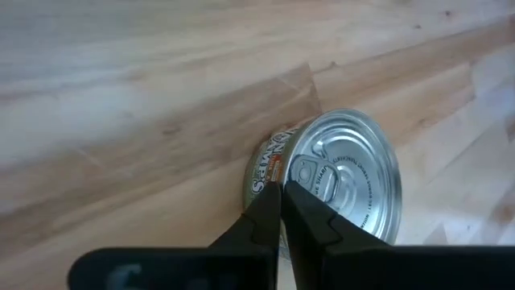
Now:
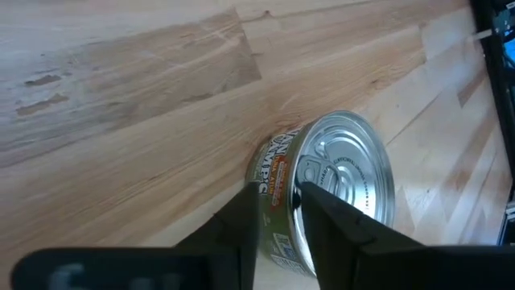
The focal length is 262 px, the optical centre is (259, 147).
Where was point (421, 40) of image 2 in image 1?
[471, 77]
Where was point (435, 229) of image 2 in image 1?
hidden
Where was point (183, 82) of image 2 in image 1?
[265, 128]
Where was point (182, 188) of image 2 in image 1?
hidden
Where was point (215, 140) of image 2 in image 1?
hidden
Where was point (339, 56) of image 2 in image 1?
[392, 98]
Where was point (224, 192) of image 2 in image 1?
hidden
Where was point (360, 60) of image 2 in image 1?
[411, 100]
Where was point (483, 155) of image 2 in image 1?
out of view
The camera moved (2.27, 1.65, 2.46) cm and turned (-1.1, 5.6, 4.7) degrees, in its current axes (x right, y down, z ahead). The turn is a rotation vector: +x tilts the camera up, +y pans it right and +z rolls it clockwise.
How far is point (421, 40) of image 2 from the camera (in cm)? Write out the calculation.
In image 1: (471, 77)
Lens distortion: small
Without the rotation = (471, 77) rotated by (1.1, -5.6, -4.7) degrees = (427, 61)
Shift in y = 61 - 40 = 21 px
Pixels from centre = 61 - 147 = -86 px
Depth = (focal length * move down - pixels from centre * move ahead) / shift = (262 * 1.65 - (-86) * 2.46) / 21 = (432.3 - (-211.56)) / 21 = 643.86 / 21 = 30.7 cm
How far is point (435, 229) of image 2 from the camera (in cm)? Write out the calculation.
In image 1: hidden, so can't triangulate
Depth: about 27.5 cm
